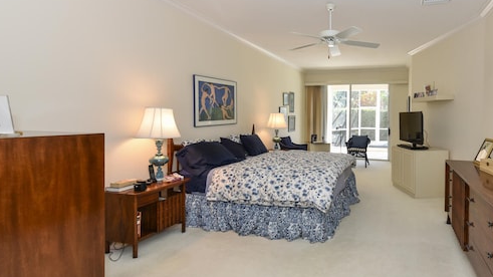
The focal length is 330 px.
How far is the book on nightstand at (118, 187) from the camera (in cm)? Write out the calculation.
Opposite edges: (105, 188), (134, 184)
Real size ~ 28.1 cm
Size in the image = sqrt((134 - 105)**2 + (188 - 184)**2) = 29 px
Depth = focal length * real size / size in the image = 330 * 28.1 / 29 = 319.8 cm
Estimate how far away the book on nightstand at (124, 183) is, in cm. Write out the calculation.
Opposite edges: (109, 187), (136, 181)
Real size ~ 27.6 cm
Size in the image = sqrt((136 - 109)**2 + (187 - 181)**2) = 28 px
Depth = focal length * real size / size in the image = 330 * 27.6 / 28 = 325.3 cm
